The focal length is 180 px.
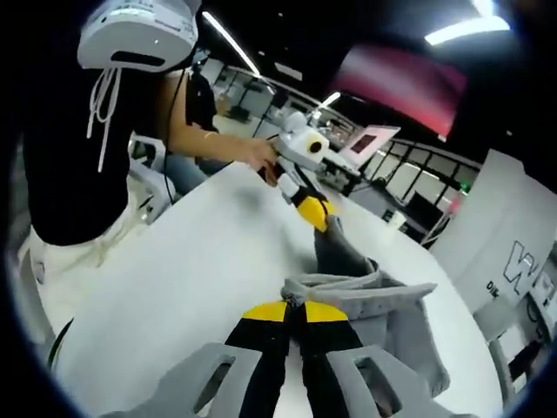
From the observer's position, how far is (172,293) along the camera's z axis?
0.437ft

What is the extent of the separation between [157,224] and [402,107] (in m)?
0.779

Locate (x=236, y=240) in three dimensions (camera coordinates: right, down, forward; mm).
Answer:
(-71, 32, 241)

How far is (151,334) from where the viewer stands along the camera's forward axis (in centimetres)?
9.1

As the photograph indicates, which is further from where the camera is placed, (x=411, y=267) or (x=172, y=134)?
(x=411, y=267)

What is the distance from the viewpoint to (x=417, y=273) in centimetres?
48.5

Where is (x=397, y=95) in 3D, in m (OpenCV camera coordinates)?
(0.412, -0.463, 0.497)

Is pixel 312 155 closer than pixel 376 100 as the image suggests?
Yes

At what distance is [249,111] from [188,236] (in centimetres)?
551.6

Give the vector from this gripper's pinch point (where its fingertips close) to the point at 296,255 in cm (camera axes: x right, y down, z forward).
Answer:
(0.0, 0.3, 15.0)

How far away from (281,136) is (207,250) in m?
0.212

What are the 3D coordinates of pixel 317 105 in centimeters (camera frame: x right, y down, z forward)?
(96.6, -378.8, 540.7)

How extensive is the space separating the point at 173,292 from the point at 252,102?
5.603 metres

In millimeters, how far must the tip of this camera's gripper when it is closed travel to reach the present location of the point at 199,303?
97

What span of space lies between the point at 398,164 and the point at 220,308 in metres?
5.667

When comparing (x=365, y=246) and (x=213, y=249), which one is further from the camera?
(x=365, y=246)

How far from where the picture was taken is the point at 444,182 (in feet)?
9.190

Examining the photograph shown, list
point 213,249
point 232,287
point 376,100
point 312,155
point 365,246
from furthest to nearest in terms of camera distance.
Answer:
point 376,100 → point 365,246 → point 312,155 → point 213,249 → point 232,287

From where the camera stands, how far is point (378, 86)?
1.766ft

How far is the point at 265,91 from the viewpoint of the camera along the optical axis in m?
4.324

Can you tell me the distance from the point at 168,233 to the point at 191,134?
0.895 ft

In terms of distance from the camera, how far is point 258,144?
316mm

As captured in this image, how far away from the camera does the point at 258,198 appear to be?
14.88 inches

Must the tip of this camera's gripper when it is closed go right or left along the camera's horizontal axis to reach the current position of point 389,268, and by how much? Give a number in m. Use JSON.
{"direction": "right", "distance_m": 0.241}

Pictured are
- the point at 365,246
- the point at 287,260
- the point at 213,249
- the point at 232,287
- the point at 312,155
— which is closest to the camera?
the point at 232,287

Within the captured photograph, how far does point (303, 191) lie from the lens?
250 millimetres

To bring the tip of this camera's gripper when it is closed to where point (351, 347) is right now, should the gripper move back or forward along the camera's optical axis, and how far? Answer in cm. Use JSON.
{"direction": "back", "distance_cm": 7.1}
